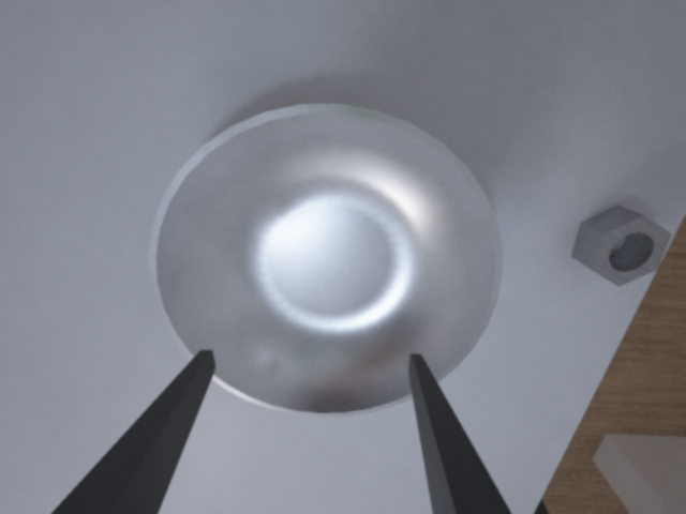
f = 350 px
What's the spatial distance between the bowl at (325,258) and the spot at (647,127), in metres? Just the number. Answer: 0.160
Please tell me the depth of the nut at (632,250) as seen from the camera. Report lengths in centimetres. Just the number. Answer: 17.6
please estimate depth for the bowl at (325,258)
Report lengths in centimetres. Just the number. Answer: 17.8
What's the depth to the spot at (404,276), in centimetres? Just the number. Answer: 18.3
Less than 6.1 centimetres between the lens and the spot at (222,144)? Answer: No
